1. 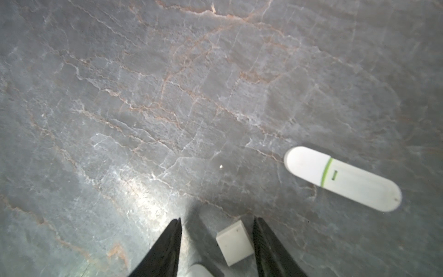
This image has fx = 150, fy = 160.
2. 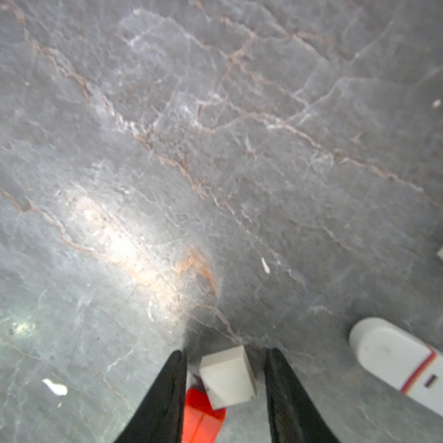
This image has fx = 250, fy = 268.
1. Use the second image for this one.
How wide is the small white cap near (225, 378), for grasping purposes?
0.019 m.
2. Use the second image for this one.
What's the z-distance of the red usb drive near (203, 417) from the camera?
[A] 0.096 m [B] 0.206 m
A
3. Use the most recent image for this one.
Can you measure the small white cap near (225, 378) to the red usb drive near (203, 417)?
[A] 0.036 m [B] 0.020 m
B
